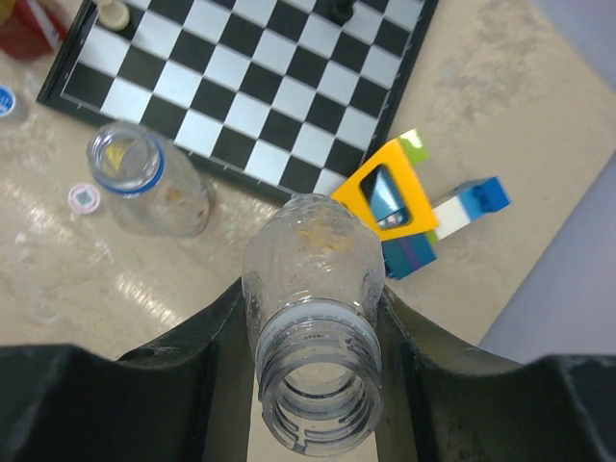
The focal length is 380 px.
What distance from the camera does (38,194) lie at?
1.164ft

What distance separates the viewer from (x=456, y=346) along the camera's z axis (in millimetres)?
78

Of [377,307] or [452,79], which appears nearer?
[377,307]

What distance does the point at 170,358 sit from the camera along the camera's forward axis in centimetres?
6.9

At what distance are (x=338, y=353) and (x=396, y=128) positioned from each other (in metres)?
0.367

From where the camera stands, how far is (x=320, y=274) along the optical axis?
123 mm

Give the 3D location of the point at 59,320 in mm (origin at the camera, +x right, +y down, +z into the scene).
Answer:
(-245, 80, 358)

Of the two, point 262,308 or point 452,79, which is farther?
point 452,79

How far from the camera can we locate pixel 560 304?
0.421 m

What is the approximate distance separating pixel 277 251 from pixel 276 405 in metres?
0.051

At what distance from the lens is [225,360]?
8.9 cm

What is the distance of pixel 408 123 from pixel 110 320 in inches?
14.77

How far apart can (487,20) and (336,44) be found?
0.203 metres

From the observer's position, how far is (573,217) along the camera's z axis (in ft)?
1.582

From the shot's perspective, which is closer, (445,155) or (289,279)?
(289,279)

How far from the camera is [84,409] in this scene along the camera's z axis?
0.041m

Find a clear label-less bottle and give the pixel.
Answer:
[313,290]

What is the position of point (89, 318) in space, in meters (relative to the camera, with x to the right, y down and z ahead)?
(-0.219, 0.079, 0.363)
